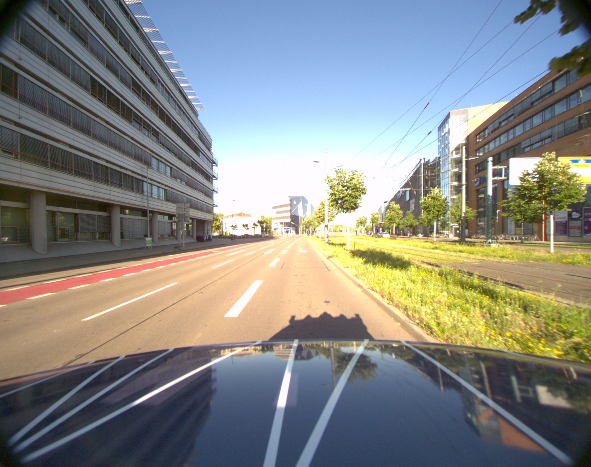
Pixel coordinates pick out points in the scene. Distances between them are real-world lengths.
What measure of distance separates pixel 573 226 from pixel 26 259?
52776 mm

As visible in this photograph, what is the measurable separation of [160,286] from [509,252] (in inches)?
824

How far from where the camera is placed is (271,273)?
8.60 meters

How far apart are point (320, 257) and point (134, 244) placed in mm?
19866

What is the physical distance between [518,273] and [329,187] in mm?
9518

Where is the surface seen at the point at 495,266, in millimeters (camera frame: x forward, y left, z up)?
(9954, -9533, -1468)

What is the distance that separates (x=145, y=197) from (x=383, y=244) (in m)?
27.9

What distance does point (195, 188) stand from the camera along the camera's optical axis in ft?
116

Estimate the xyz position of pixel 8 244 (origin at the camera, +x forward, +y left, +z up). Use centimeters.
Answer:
(1190, 1654, -48)

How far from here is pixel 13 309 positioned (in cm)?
526

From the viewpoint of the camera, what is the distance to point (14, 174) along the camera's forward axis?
36.7 ft

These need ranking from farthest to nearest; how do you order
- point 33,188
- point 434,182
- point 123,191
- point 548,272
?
point 434,182
point 123,191
point 33,188
point 548,272

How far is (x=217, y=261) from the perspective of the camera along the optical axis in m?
13.4

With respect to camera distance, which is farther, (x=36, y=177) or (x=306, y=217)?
(x=306, y=217)

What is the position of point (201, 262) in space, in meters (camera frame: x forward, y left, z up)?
(13.12, 6.00, -1.67)

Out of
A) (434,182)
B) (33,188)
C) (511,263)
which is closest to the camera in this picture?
(511,263)

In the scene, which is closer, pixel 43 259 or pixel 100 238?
pixel 43 259

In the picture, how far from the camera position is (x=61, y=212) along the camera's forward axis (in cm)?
1465

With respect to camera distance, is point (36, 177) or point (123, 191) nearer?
point (36, 177)

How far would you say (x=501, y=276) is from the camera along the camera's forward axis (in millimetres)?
7943

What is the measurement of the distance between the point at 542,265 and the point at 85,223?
97.6 ft

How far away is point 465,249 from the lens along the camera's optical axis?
1595cm

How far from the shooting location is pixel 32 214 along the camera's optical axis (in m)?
12.6
